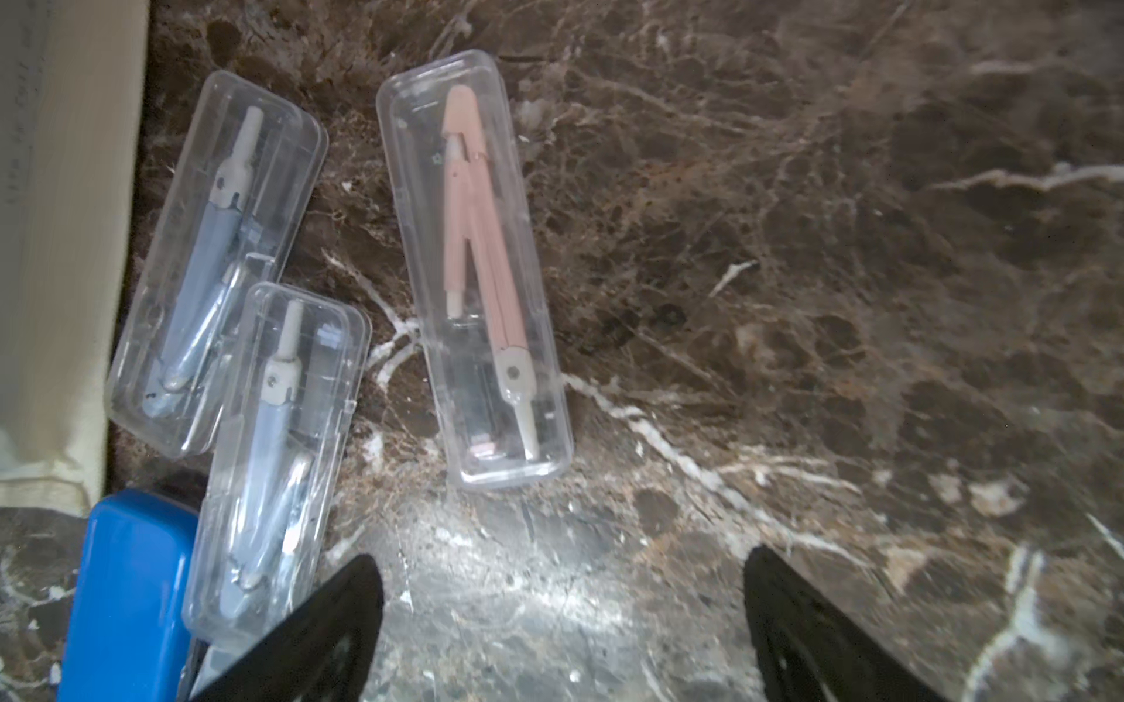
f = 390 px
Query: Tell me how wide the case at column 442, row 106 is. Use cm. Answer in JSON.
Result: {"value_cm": 4.6}
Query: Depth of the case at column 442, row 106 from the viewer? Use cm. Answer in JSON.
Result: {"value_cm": 13.7}
